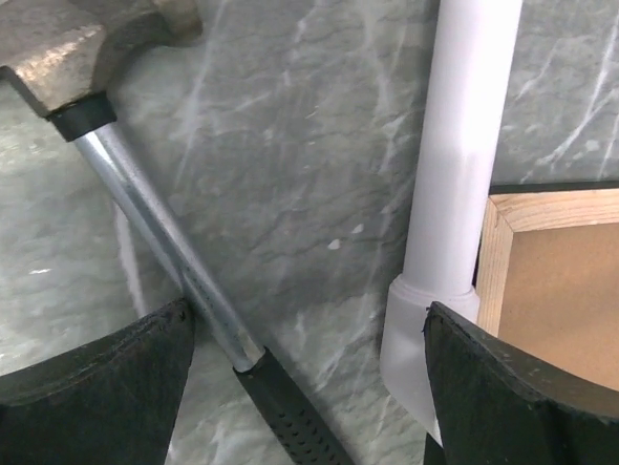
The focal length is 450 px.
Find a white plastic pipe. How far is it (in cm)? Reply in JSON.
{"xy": [476, 28], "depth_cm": 14.0}
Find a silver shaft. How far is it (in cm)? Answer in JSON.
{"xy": [103, 146], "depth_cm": 11.8}
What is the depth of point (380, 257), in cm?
17.6
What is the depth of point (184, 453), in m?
0.167
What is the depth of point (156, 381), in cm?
11.6
